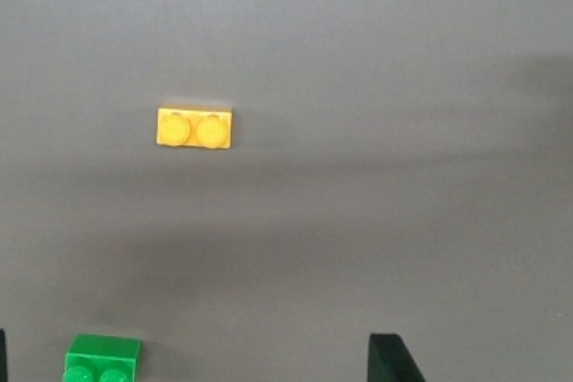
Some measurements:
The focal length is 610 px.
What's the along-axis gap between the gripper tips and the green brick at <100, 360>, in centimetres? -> 36.9
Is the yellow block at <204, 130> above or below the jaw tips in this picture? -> above
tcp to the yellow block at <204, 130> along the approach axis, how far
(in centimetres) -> 35.7
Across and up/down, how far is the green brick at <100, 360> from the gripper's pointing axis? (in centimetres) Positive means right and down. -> [-10.7, 19.3]
